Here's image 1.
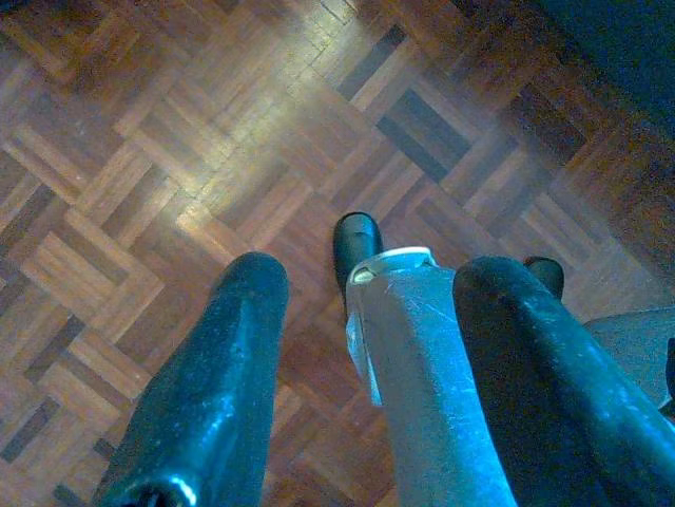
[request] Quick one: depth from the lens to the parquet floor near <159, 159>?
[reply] 622 millimeters.
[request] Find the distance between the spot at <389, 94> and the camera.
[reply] 621 millimeters.
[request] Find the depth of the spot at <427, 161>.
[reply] 634 millimeters.
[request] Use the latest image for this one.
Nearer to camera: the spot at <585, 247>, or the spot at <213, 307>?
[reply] The spot at <213, 307>.
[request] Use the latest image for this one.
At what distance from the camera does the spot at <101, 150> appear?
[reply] 620 millimeters.
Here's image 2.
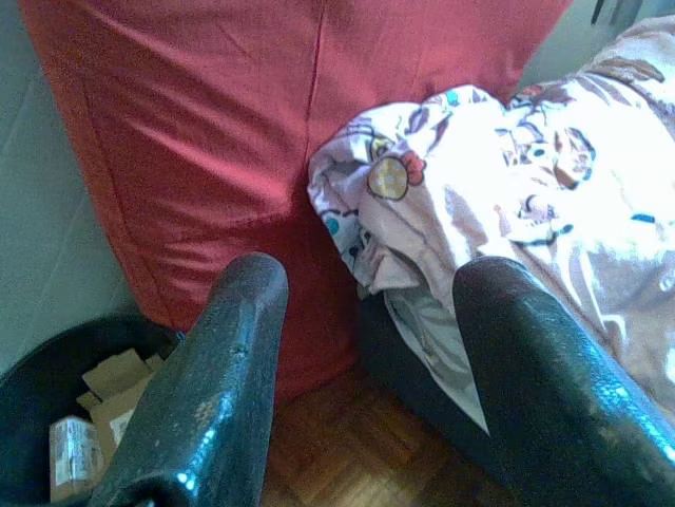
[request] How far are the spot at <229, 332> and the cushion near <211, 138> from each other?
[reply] 490 millimeters.
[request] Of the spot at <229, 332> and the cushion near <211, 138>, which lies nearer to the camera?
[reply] The spot at <229, 332>.
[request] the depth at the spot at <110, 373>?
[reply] 783 millimeters.
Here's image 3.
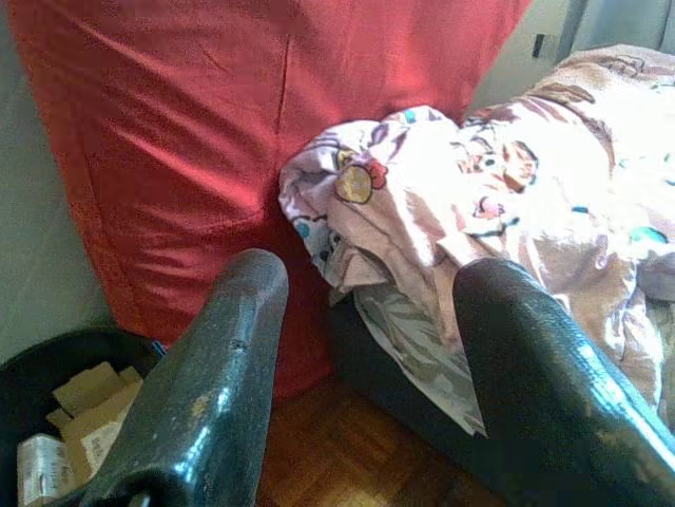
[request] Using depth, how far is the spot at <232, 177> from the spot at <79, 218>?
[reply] 213 millimeters.
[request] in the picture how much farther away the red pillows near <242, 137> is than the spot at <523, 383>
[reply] 550 millimeters.
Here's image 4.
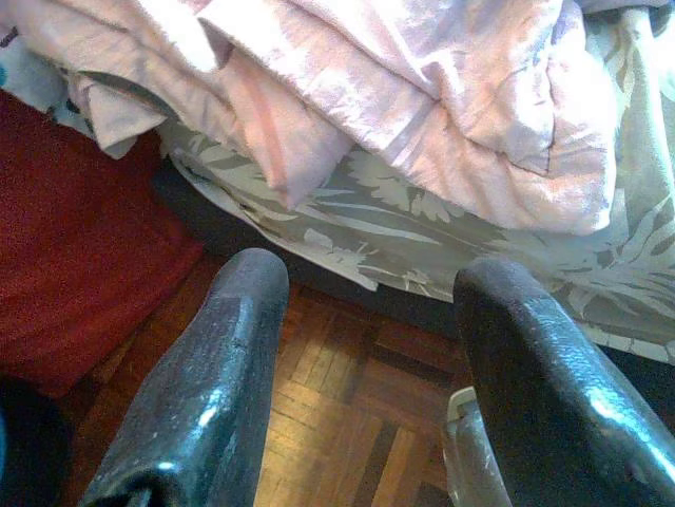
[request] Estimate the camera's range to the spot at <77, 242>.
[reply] 581 millimeters.
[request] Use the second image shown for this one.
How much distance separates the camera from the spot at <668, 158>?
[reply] 722 millimeters.
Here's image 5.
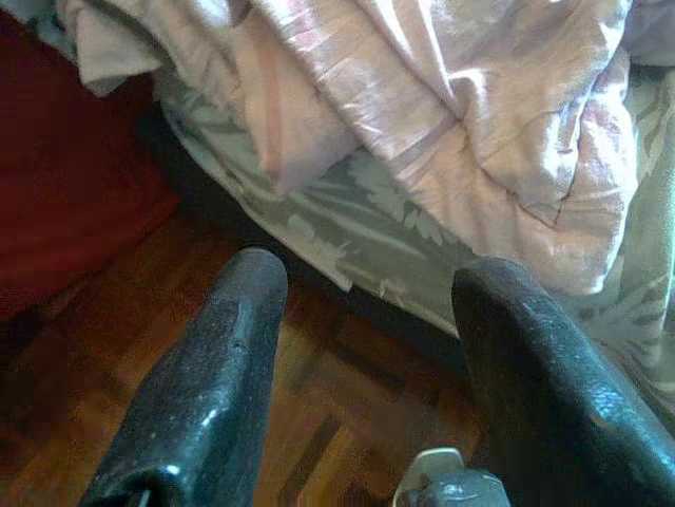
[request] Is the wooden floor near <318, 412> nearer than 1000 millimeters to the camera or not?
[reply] Yes.
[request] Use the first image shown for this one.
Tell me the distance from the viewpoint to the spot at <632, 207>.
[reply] 646 millimeters.
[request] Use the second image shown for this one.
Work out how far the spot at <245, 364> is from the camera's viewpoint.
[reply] 64 millimeters.
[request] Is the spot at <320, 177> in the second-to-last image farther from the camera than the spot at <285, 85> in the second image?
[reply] No.
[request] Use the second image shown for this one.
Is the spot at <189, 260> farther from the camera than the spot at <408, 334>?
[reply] No.
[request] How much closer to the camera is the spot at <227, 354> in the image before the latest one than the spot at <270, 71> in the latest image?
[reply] 223 millimeters.
